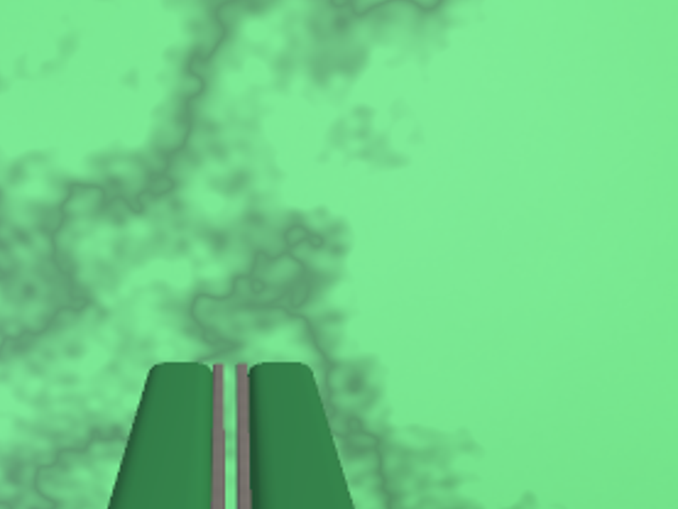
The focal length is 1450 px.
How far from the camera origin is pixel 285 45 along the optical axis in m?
0.150

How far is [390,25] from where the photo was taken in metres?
0.150

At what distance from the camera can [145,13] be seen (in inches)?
5.81

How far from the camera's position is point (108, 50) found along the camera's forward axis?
0.149m

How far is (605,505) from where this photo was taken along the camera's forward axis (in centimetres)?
18.1
